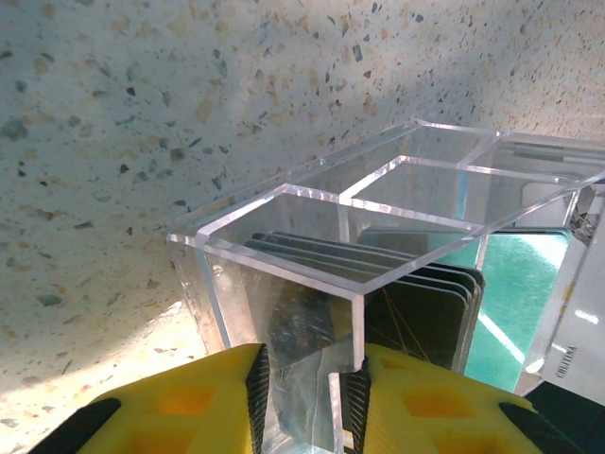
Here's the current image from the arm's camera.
camera range to the surface at 175,351: 10 centimeters
depth of the surface at 474,62: 14 centimeters
the surface at 188,260 range from camera: 9 centimeters
depth reading for the surface at 468,83: 15 centimeters
dist the surface at 468,83 to the surface at 434,183: 7 centimeters
camera-to-surface at 409,189 distance: 10 centimeters
the surface at 434,183 z distance from camera: 11 centimeters
